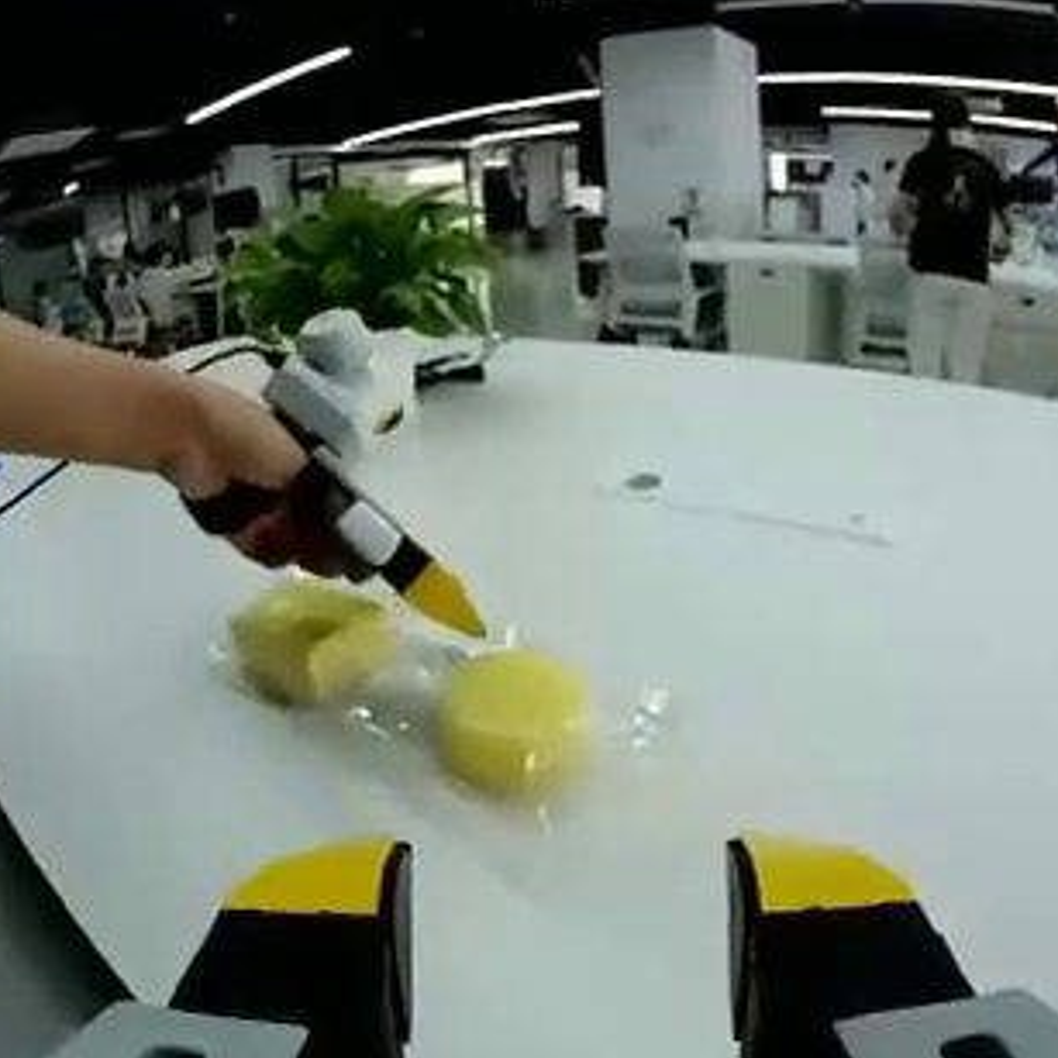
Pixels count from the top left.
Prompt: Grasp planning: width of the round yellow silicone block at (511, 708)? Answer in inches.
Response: 3.0 in

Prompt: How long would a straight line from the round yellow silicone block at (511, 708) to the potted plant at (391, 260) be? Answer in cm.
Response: 68.1 cm

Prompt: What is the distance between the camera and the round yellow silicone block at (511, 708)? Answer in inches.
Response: 14.0 in

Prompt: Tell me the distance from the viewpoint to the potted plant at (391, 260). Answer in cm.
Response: 85.3 cm

